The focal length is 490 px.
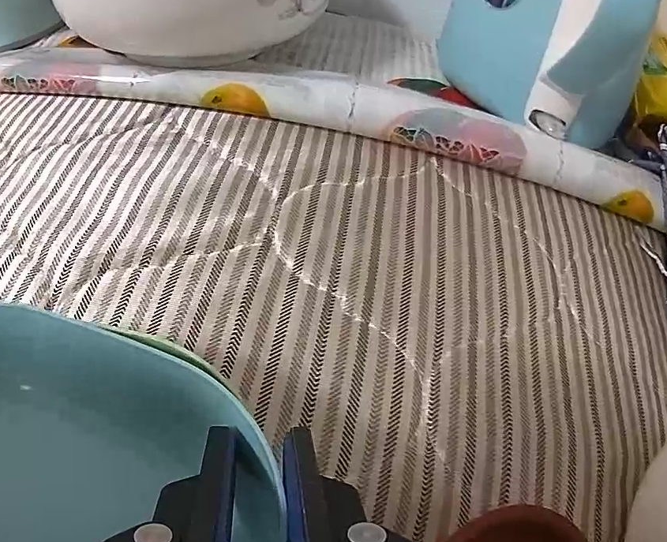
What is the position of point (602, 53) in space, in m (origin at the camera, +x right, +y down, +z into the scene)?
(0.139, -0.111, 0.200)

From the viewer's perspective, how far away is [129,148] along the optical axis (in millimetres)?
235

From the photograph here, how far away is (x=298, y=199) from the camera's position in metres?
0.23

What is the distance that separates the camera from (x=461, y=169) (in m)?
0.27

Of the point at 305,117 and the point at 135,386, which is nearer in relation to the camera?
the point at 135,386

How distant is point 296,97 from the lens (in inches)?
9.88

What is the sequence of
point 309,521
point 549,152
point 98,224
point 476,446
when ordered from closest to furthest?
point 309,521
point 476,446
point 98,224
point 549,152

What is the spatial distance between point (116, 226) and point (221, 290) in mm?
61

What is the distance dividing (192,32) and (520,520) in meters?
0.26

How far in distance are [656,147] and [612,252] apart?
0.12 m

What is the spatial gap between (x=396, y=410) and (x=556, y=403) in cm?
7.4

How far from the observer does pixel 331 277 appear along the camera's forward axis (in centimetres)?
20.5

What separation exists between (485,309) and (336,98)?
0.13 metres

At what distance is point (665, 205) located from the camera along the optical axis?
0.835 feet

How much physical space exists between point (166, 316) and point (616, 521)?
20.6 cm

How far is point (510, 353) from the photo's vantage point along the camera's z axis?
200 mm

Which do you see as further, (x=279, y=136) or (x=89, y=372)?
(x=279, y=136)

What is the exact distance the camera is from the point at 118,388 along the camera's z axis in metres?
0.13

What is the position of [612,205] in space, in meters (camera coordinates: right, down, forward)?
(0.174, -0.044, 0.266)

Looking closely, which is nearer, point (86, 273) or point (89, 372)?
point (89, 372)

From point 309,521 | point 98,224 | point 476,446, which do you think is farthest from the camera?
point 98,224

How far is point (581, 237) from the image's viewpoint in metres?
0.26

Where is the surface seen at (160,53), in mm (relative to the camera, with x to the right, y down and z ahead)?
(-93, -127, 245)
